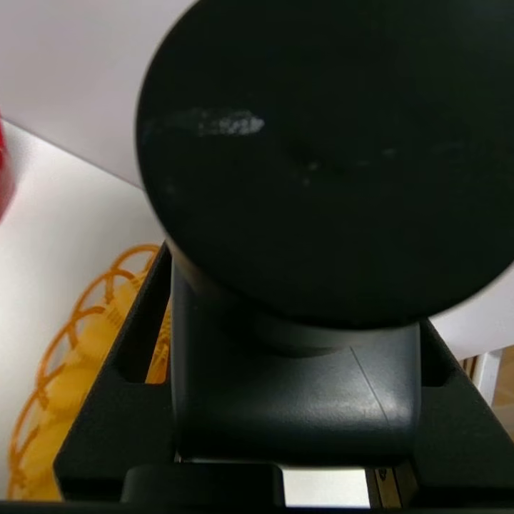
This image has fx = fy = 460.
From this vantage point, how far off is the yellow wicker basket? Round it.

24cm

